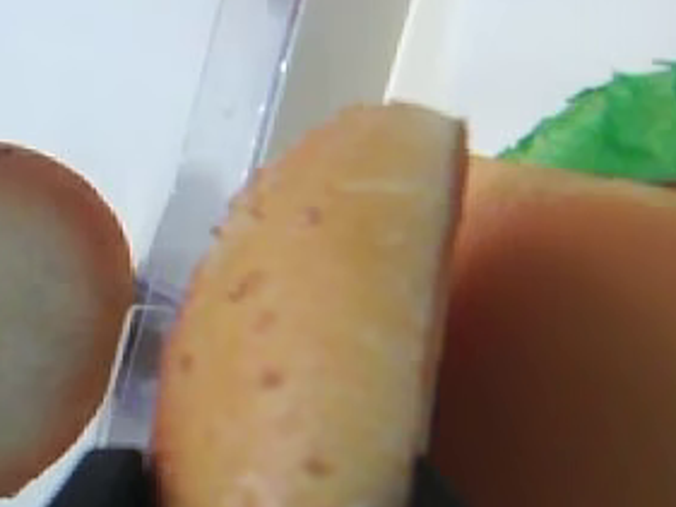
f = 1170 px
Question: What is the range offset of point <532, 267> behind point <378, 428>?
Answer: ~6 cm

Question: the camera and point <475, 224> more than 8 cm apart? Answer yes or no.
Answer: Yes

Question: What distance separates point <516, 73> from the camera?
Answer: ~24 cm

